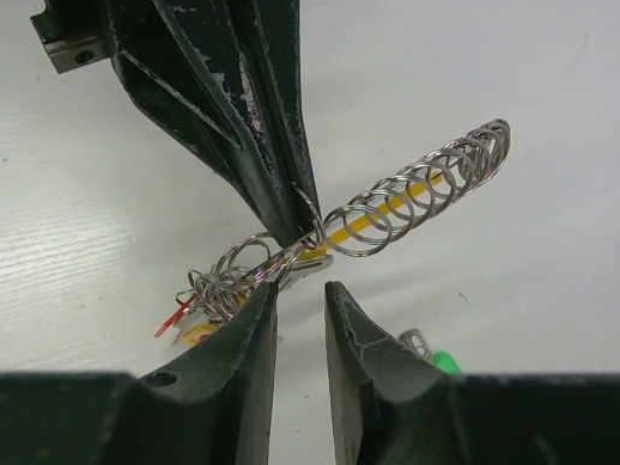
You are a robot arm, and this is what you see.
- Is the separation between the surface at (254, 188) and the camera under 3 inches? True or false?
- false
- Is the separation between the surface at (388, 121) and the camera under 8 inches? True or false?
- false
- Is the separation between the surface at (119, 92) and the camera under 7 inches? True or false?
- false
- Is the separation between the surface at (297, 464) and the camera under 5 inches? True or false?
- false
